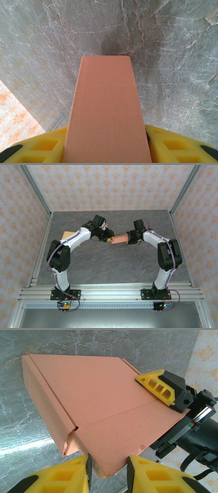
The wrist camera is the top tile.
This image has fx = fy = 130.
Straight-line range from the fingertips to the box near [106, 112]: 26 millimetres.
